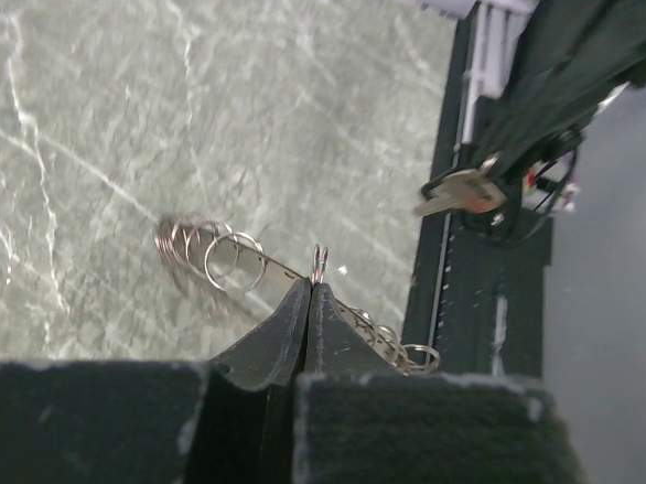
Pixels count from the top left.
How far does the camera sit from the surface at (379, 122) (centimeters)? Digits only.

52.5

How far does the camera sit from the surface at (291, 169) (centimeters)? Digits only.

47.8

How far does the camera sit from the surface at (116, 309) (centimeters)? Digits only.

39.2

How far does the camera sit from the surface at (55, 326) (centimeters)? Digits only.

37.8

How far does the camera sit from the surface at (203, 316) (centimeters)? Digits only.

40.3

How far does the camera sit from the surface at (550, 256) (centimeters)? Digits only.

49.0

